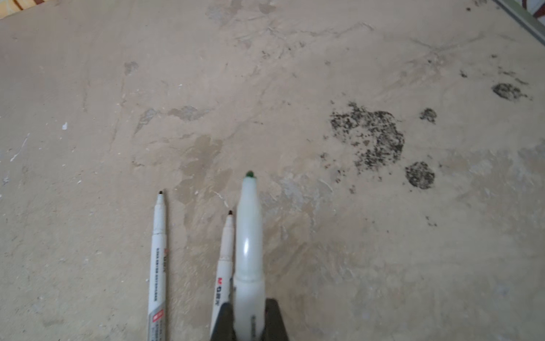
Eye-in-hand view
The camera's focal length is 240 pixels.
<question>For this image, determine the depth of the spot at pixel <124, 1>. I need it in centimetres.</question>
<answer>29.3 centimetres</answer>
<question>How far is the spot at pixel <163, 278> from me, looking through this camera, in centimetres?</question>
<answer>15.2 centimetres</answer>
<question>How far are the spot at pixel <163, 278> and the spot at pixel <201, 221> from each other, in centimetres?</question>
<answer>4.3 centimetres</answer>
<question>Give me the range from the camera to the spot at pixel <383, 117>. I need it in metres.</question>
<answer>0.203 metres</answer>
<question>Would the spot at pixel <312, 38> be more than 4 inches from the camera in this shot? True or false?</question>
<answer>True</answer>
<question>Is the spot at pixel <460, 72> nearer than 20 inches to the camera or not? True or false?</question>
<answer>True</answer>
